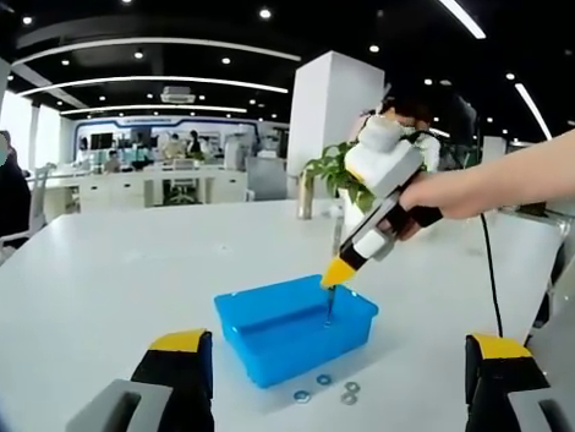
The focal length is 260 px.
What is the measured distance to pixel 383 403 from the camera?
195 millimetres

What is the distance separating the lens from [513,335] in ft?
0.786

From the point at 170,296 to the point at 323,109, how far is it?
291.9 centimetres

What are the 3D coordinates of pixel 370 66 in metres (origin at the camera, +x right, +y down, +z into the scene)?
(1.004, -1.990, 2.874)

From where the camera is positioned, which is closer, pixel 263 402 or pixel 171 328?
pixel 263 402

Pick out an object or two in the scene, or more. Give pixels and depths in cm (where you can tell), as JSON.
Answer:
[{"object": "bench", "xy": [105, 285]}, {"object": "blue container", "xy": [264, 342], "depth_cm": 29.7}]

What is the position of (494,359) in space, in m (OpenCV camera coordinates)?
(0.075, 0.057, 0.063)

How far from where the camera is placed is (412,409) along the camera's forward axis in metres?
0.179

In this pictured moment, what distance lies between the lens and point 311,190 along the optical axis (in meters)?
0.933

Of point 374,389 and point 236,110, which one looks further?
point 236,110

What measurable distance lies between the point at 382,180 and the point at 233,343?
24.2 centimetres

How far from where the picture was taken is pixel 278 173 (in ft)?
9.458

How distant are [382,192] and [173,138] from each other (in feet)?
17.453

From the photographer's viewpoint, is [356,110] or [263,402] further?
[356,110]

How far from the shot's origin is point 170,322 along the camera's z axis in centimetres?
32.5

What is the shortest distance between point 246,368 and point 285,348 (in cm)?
5.7

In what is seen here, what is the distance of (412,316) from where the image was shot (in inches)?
13.45

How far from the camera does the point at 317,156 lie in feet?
9.931
